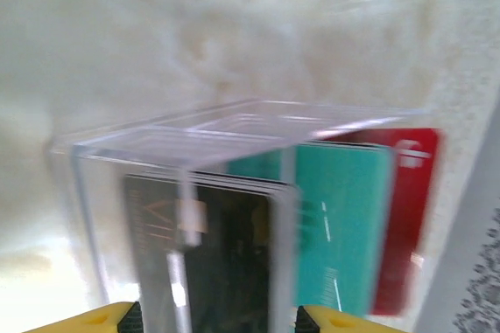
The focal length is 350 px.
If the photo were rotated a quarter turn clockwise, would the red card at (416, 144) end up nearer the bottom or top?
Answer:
Bottom.
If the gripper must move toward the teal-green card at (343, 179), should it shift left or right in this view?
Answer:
Right.
